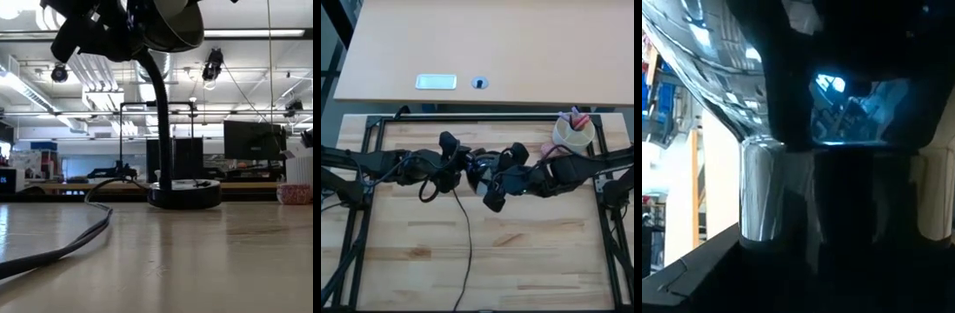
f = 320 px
[request] gap between jaw tips and the shade at pixel <844, 242>?
[reply] Approximately 3.8cm.
